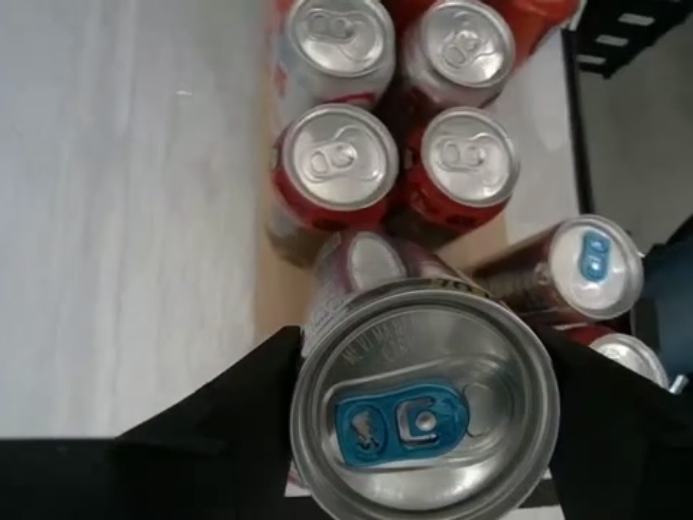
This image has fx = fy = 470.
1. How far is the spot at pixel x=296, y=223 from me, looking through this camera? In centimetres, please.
~24.2 centimetres
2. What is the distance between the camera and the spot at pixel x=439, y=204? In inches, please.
~9.4 inches
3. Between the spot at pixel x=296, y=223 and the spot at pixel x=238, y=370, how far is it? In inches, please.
~6.5 inches
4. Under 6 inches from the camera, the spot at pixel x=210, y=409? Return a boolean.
true
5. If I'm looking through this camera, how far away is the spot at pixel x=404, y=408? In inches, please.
~3.5 inches
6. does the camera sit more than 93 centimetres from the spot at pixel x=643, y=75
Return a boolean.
true
